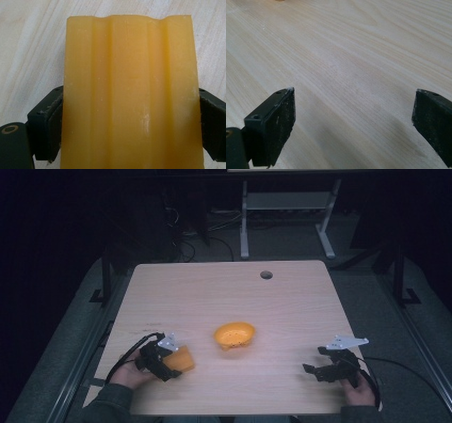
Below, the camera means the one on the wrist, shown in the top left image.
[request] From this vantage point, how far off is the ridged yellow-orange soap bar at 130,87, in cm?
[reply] The ridged yellow-orange soap bar at 130,87 sits about 8.1 cm away.
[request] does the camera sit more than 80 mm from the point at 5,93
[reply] Yes.
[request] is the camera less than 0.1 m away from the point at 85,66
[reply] Yes.
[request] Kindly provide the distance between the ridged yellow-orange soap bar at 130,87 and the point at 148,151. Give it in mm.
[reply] My estimate is 32 mm.
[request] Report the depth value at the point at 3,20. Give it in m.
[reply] Depth: 0.119 m.
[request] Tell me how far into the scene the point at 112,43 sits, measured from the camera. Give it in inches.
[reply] About 3.3 in.
